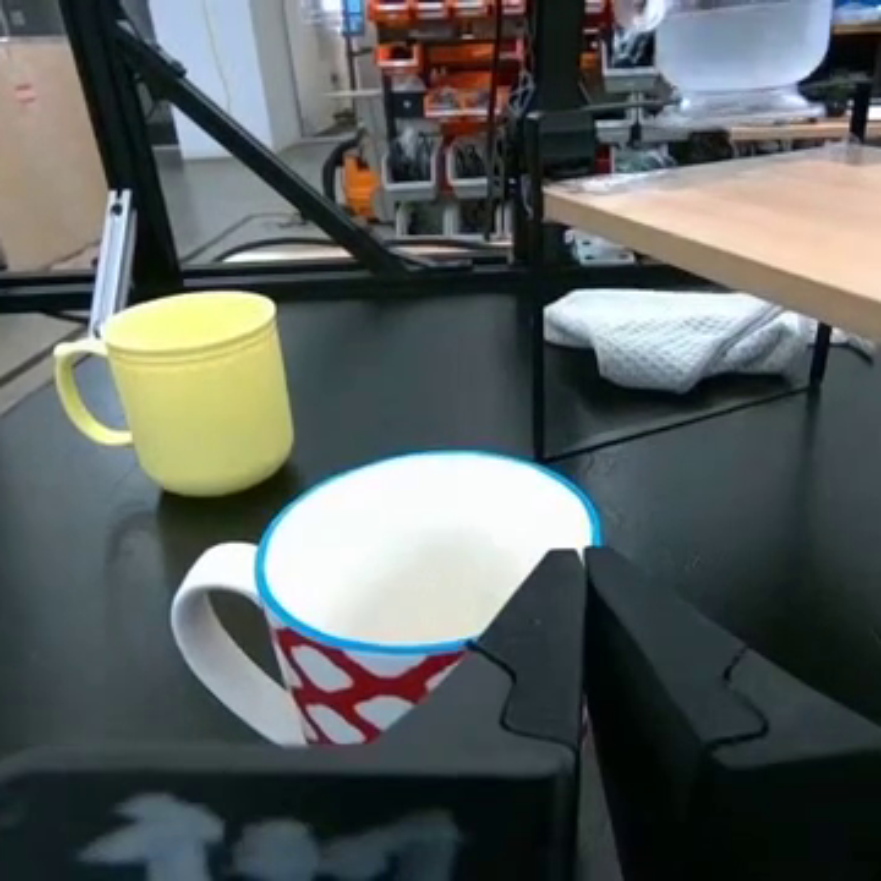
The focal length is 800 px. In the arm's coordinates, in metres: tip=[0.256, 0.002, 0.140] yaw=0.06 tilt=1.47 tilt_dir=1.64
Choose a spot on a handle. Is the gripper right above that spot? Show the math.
Handle: pixel (228, 671)
Spot straight below the gripper: below the picture
Gap right in the picture: about -0.098 m
Gap up in the picture: about 0.090 m
Picture right, in the arm's axes = (cos(yaw), sin(yaw)) = (cos(0.06), sin(0.06)) = (0.998, 0.060)
Picture up, in the arm's axes = (-sin(yaw), cos(yaw)) = (-0.060, 0.998)
Move = gap right * picture right + gap up * picture up = -0.098 * (0.998, 0.060) + 0.090 * (-0.060, 0.998) = (-0.103, 0.084) m
New position = tip + move = (0.256, 0.002) + (-0.103, 0.084) = (0.153, 0.086) m
Length of the move = sqrt((-0.103)^2 + 0.084^2) = 0.133 m
Lined up (within 0.02 m)? 0.133 >= 0.02, so no
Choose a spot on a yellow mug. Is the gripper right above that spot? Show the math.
Yellow mug: pixel (189, 346)
Spot straight below the gripper: below the picture
Gap right in the picture: about -0.163 m
Gap up in the picture: about 0.267 m
Picture right, in the arm's axes = (cos(yaw), sin(yaw)) = (cos(0.06), sin(0.06)) = (0.998, 0.060)
Picture up, in the arm's axes = (-sin(yaw), cos(yaw)) = (-0.060, 0.998)
Move = gap right * picture right + gap up * picture up = -0.163 * (0.998, 0.060) + 0.267 * (-0.060, 0.998) = (-0.179, 0.257) m
New position = tip + move = (0.256, 0.002) + (-0.179, 0.257) = (0.077, 0.259) m
Length of the move = sqrt((-0.179)^2 + 0.257^2) = 0.313 m
Lined up (within 0.02 m)? 0.313 >= 0.02, so no
